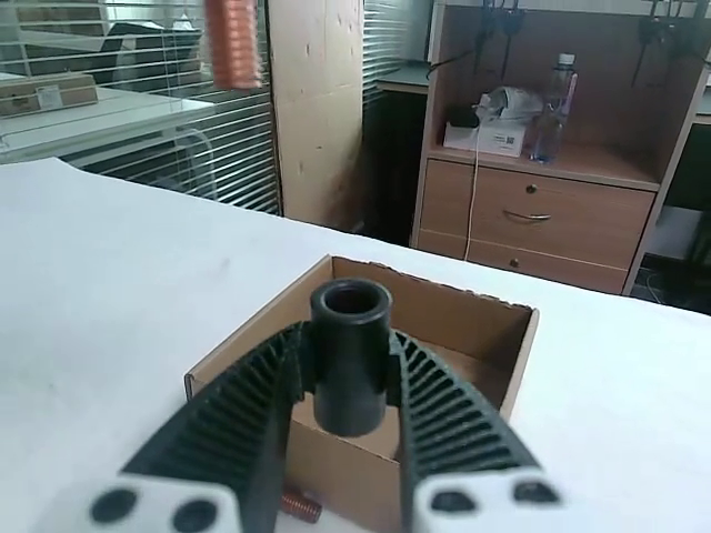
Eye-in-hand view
<question>What's the range from the camera to pixel (416, 364) (cm)?</question>
<answer>I'd estimate 11.9cm.</answer>
<question>What's farther from the viewpoint: pixel (447, 153) or pixel (321, 202)?</question>
<answer>That would be pixel (321, 202).</answer>
<question>Which is the more distant of pixel (117, 349) and pixel (46, 465)?</question>
<answer>Farther: pixel (117, 349)</answer>
<question>Pixel (238, 255) closer than pixel (543, 21)? Reply YES or NO.</question>
<answer>YES.</answer>
